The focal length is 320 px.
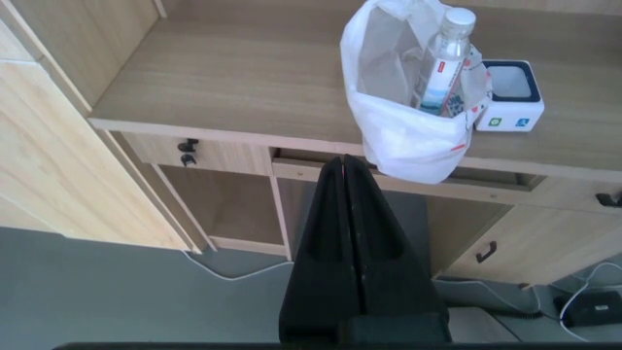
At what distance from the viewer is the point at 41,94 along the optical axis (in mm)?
508

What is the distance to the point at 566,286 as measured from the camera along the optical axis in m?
1.094

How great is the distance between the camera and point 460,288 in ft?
3.582

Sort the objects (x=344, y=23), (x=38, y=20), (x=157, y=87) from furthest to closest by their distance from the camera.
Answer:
(x=344, y=23)
(x=157, y=87)
(x=38, y=20)

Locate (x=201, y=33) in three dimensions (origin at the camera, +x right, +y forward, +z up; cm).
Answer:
(-23.1, 68.8, 31.5)

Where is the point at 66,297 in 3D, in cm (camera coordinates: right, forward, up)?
(-82.6, 108.4, -40.3)

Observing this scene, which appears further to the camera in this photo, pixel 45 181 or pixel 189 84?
pixel 45 181

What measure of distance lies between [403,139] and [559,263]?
0.746 m

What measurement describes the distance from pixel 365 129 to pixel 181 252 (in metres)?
0.951

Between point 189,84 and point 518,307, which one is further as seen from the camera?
point 518,307

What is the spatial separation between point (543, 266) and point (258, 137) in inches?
34.70

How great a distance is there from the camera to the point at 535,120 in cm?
51.4

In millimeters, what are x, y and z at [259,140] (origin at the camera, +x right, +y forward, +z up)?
(-82, 537, 65)

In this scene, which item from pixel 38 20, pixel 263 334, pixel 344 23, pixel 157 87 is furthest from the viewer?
pixel 263 334

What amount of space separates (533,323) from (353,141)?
0.983m

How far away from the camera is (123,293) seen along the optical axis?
3.580 ft

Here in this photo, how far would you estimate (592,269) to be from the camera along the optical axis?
3.663 ft

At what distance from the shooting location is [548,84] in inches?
23.78

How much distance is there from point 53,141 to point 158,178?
0.214 meters

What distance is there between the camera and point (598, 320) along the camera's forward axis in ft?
3.330

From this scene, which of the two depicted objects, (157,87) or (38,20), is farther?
(157,87)

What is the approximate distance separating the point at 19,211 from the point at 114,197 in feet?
1.194

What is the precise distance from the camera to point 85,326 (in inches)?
40.52
